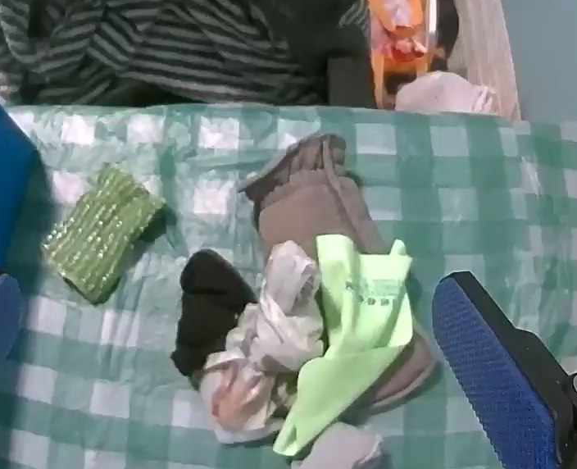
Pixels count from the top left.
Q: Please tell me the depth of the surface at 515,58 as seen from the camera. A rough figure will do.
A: 804 millimetres
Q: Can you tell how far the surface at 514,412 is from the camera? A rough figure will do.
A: 81 millimetres
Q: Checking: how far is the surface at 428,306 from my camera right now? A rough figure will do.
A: 402 millimetres
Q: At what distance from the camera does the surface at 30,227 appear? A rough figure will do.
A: 415 millimetres
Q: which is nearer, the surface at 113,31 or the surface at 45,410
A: The surface at 45,410
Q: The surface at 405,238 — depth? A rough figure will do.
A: 418 millimetres
